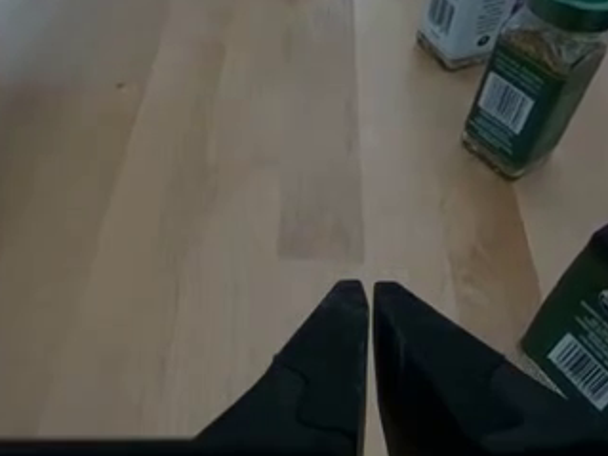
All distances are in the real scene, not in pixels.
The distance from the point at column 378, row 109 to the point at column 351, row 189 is 2.8in.
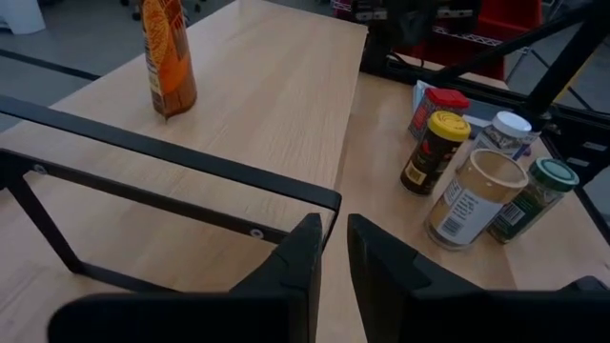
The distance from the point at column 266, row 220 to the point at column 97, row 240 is 8.8in.
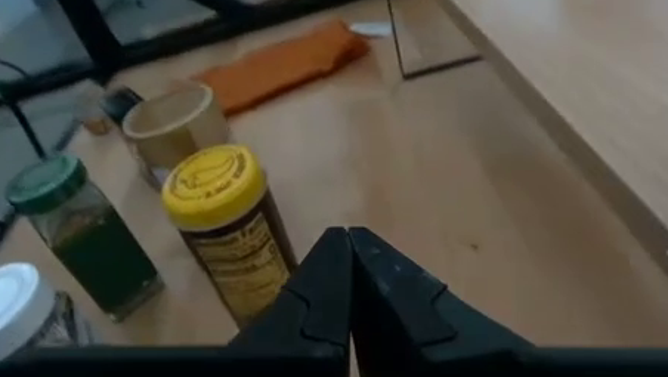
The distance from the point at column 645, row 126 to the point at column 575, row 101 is 0.8in.
